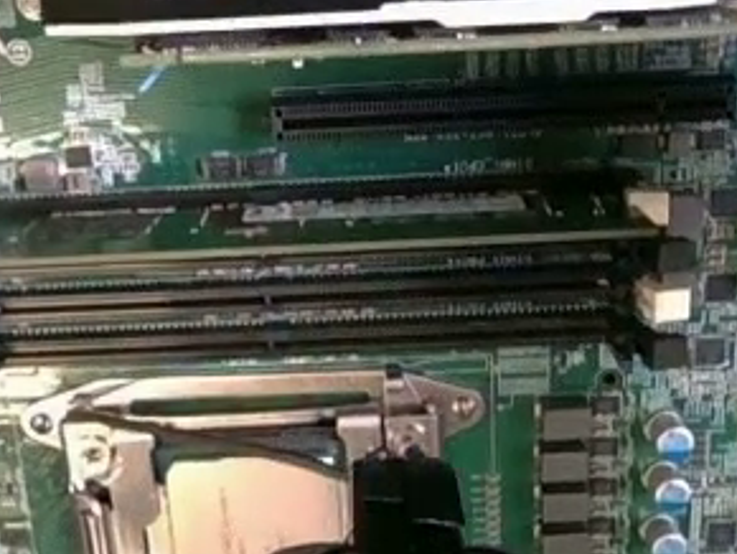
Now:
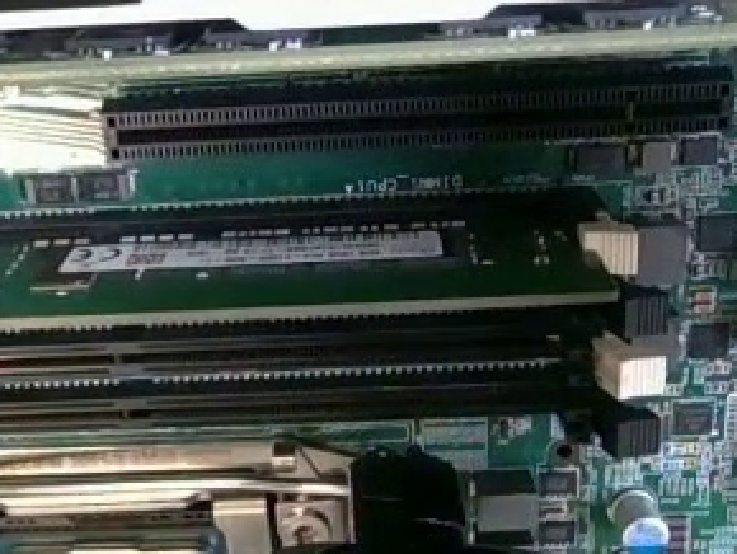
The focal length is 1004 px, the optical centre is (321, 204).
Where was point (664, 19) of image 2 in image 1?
[695, 20]
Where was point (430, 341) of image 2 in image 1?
[508, 285]
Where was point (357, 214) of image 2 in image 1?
[455, 186]
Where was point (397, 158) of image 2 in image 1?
[485, 145]
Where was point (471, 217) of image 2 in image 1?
[542, 186]
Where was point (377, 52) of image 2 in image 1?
[521, 39]
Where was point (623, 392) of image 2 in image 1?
[659, 317]
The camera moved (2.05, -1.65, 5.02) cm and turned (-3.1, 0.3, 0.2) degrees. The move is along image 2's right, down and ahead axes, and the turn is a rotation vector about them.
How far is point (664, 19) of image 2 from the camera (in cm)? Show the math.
In image 1: (695, 20)
Lens distortion: small
Corrected for the turn = (695, 20) rotated by (3.1, -0.3, -0.2) degrees = (693, -38)
Disparity in y = -38 - 19 = -57 px
Pixels from centre = -38 - 204 = -242 px
Depth = (focal length × move down - pixels from centre × move ahead) / disparity = (1004 × (-1.65) - (-242) × 5.02) / (-57) = (-1656.6 - (-1214.84)) / (-57) = -441.76 / (-57) = 7.8 cm
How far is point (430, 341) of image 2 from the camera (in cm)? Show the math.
In image 1: (508, 285)
Lens distortion: small
Corrected for the turn = (508, 285) rotated by (3.1, -0.3, -0.2) degrees = (502, 230)
Disparity in y = 230 - 341 = -111 px
Pixels from centre = 230 - 204 = 26 px
Depth = (focal length × move down - pixels from centre × move ahead) / disparity = (1004 × (-1.65) - 26 × 5.02) / (-111) = (-1656.6 - 130.52) / (-111) = -1787.12 / (-111) = 16.1 cm
